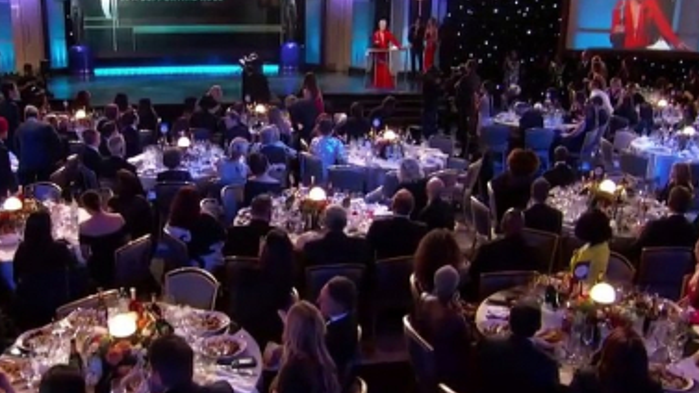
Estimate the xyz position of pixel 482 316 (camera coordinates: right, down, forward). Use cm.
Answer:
(85, 76, 505)

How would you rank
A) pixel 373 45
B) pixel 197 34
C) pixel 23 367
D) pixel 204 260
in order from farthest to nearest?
pixel 197 34
pixel 373 45
pixel 204 260
pixel 23 367

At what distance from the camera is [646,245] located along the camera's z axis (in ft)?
20.8

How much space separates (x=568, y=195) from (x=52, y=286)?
191 inches

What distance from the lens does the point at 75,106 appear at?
44.4 ft

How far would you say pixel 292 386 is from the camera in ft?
12.1

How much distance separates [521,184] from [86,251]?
4057 millimetres

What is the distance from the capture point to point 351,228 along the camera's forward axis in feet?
22.9

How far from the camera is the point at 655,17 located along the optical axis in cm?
1851

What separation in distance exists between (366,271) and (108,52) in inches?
661

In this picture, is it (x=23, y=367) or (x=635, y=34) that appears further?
(x=635, y=34)

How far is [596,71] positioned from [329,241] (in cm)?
951

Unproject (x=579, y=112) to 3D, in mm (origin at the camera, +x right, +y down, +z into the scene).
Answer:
(3870, -1438, 13387)

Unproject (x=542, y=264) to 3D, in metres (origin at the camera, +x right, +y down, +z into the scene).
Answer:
(1.48, 0.52, 6.13)

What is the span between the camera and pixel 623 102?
12060 mm

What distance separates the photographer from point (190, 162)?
29.3ft

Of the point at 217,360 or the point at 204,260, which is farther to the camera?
the point at 204,260

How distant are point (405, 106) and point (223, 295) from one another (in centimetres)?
979

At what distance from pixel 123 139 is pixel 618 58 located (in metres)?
13.6

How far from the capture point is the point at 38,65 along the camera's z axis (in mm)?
19505

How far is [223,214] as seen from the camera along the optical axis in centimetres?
781

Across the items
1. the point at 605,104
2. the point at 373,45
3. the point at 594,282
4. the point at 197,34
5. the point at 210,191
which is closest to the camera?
the point at 594,282

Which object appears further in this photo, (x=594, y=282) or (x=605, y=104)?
(x=605, y=104)
